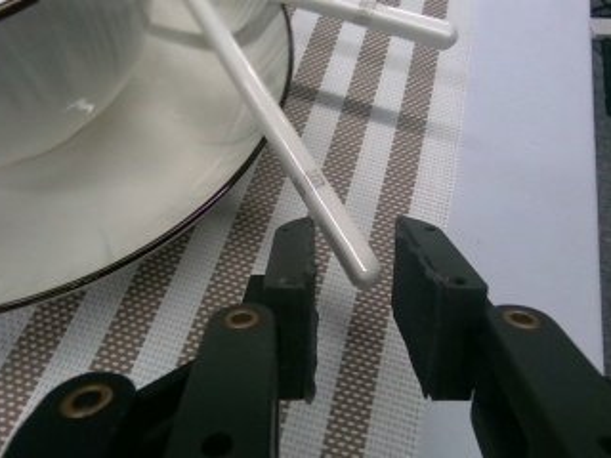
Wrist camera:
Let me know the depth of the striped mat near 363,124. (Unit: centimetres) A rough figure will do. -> 16 cm
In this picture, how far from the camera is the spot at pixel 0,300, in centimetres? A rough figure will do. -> 10 cm
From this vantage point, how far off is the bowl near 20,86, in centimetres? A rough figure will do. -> 9 cm
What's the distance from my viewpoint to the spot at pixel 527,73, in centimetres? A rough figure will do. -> 18 cm
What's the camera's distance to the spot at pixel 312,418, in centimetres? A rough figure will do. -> 11 cm
